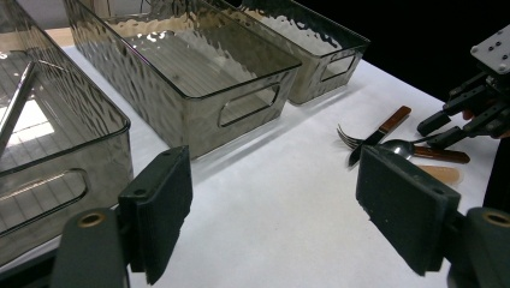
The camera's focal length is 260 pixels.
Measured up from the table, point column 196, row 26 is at three centimetres.
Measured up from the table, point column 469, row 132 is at five centimetres.
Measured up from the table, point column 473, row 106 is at six centimetres.
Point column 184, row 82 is zero centimetres above the table.
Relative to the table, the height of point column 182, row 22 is two centimetres.
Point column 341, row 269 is zero centimetres above the table.
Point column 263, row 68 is four centimetres above the table.
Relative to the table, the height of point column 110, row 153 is six centimetres.
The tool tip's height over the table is twelve centimetres.
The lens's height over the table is twenty centimetres.
